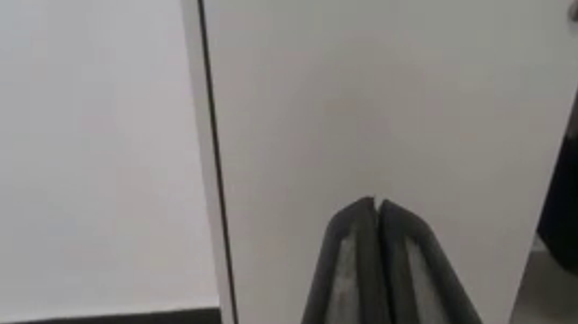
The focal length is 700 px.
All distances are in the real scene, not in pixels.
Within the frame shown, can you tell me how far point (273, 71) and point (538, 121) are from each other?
7.09 inches

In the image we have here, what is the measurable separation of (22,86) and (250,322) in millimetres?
348

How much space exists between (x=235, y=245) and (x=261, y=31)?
6.32 inches

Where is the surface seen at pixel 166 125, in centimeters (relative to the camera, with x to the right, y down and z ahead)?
(-12.6, -3.6, 75.4)

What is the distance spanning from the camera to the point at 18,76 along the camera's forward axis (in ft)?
2.33

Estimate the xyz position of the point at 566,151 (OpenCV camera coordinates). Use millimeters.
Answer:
(284, -10, 713)

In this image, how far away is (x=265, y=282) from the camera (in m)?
0.52

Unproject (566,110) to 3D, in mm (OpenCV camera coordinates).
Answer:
(182, -33, 460)

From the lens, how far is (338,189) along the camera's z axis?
0.48 m

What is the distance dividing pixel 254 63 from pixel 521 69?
0.17 meters

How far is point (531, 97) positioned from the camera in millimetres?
452

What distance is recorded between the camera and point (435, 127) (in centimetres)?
45.6

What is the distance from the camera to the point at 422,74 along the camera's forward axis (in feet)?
1.42

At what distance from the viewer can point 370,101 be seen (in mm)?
438

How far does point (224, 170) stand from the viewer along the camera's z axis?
0.45 meters

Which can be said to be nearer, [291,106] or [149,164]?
[291,106]

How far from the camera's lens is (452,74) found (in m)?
0.43

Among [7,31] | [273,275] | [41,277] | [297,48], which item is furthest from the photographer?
[41,277]

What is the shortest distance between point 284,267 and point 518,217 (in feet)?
0.58

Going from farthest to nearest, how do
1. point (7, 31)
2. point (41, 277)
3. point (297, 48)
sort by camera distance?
point (41, 277) → point (7, 31) → point (297, 48)

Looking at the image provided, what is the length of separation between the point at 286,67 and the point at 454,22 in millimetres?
100

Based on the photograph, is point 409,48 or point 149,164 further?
point 149,164
